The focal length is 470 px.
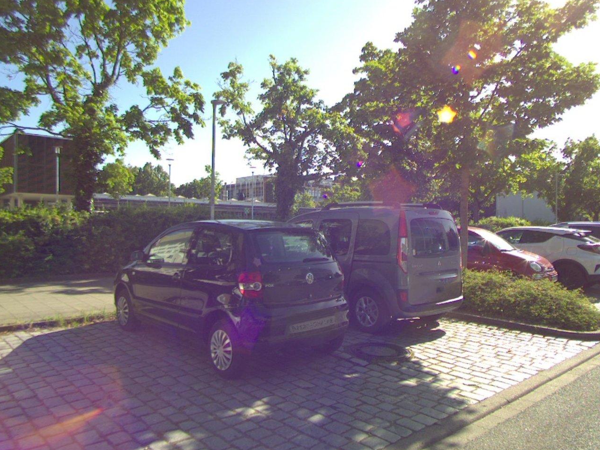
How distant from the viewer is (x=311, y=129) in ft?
50.3

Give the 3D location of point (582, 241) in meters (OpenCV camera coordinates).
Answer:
(6.63, 0.36, 11.22)

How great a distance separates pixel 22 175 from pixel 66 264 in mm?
31456

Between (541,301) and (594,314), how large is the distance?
714 millimetres

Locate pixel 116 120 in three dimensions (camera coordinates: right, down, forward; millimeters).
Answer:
(-5202, -2846, 13078)

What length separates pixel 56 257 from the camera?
10459mm

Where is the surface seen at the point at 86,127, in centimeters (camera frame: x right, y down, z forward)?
(-551, -241, 1190)

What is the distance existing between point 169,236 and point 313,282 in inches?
79.4

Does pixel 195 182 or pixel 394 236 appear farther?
pixel 195 182

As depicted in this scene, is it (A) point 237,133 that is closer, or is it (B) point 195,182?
(A) point 237,133

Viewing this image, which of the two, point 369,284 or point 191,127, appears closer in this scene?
point 369,284

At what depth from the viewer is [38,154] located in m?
37.5

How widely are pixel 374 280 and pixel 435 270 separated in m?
0.88

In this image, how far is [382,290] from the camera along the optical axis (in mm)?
6520

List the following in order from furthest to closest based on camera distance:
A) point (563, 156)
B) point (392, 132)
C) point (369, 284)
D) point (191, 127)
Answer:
point (563, 156) → point (392, 132) → point (191, 127) → point (369, 284)

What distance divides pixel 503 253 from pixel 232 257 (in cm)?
731

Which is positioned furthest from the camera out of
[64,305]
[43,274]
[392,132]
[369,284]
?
[392,132]

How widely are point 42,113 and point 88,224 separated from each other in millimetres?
2923

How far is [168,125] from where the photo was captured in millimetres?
14378

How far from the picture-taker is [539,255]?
395 inches

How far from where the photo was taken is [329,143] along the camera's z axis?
1591 cm

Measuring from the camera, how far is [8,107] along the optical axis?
12.8 metres

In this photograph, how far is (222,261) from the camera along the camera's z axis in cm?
484
